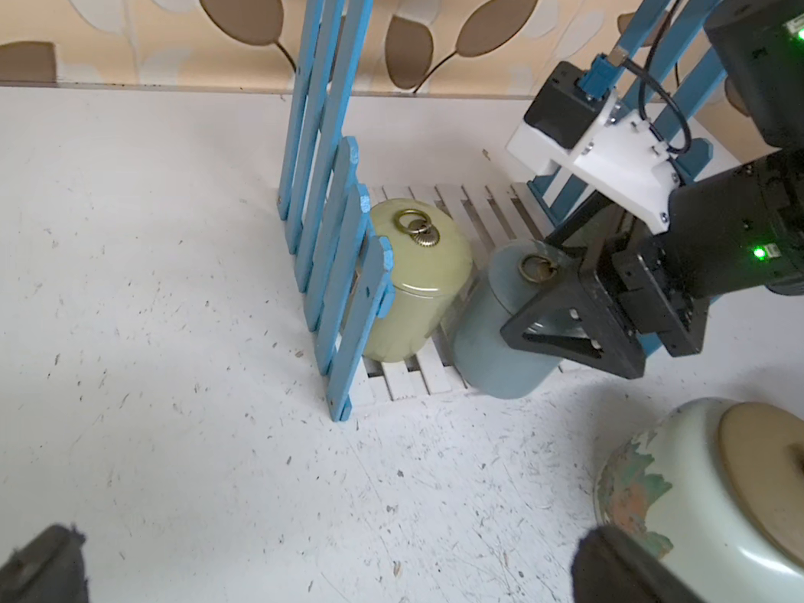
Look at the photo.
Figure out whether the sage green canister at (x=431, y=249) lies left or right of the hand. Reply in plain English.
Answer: To line up with the sage green canister at (x=431, y=249), the gripper must shift right.
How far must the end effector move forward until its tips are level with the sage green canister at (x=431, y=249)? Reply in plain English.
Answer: The fingertips would draw level with the sage green canister at (x=431, y=249) after a forward move of 235 millimetres.
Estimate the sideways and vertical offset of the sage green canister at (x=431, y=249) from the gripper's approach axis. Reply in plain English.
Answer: The sideways and vertical offset from the gripper's axis to the sage green canister at (x=431, y=249) is 62 millimetres to the right and 55 millimetres down.
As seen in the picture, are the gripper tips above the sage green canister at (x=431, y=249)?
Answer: No.
